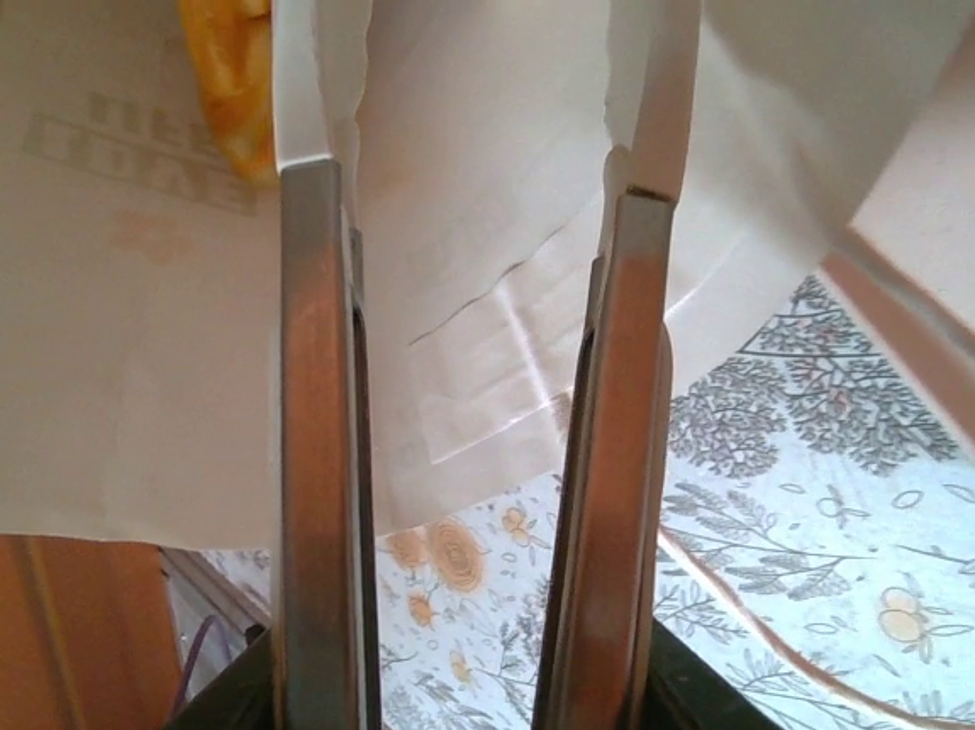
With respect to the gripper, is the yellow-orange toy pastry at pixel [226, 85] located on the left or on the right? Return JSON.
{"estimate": "left"}

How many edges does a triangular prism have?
A triangular prism has nine edges.

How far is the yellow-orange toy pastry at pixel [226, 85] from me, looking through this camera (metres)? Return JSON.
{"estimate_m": 0.211}

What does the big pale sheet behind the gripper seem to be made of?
It seems to be made of paper or something thin like it.

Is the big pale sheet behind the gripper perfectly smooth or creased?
It is creased, with fold lines and wrinkles showing.

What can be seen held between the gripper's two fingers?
Nothing can be seen held between the fingers in the part of the gap that shows.

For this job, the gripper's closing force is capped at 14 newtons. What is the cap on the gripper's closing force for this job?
The closing force is capped at 14 newtons.

